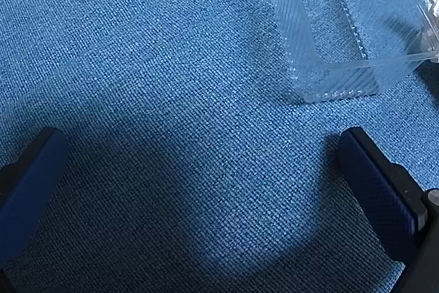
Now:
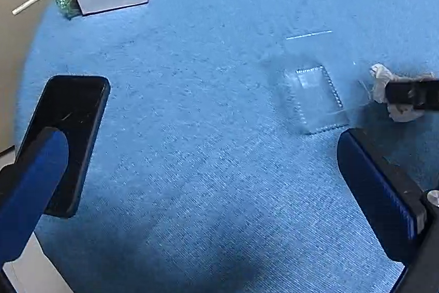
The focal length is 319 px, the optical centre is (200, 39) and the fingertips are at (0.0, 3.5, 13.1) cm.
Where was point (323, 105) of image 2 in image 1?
[333, 51]
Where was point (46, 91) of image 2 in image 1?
out of view
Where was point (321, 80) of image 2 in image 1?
[332, 6]
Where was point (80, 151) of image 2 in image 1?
out of view
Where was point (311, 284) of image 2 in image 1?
out of view
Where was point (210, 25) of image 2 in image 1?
out of view
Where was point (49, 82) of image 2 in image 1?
out of view
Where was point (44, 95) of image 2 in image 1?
out of view
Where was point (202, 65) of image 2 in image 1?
out of view
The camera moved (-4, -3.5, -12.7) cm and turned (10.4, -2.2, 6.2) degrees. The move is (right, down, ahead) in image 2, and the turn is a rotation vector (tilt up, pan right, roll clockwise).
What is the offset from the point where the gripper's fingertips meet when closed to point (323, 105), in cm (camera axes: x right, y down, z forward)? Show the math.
In image 1: (333, 51)
Lens distortion: too large to triangulate
Depth ≈ 26.0 cm
Right of the camera ≈ 10.8 cm
Down from the camera ≈ 5.7 cm
Offset = (right, down, depth) - fingertips = (10.8, 5.7, 26.0) - (0.0, 3.5, 13.1) = (10.8, 2.2, 12.9) cm
Would the fingertips close on that exact spot? no
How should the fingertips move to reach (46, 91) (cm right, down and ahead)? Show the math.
In image 1: out of view, so can't triangulate
Depth ≈ 29.1 cm
Right of the camera ≈ -15.4 cm
Down from the camera ≈ 5.1 cm
Offset = (right, down, depth) - fingertips = (-15.4, 5.1, 29.1) - (0.0, 3.5, 13.1) = (-15.4, 1.6, 16.0) cm
Would the fingertips close on that exact spot? no
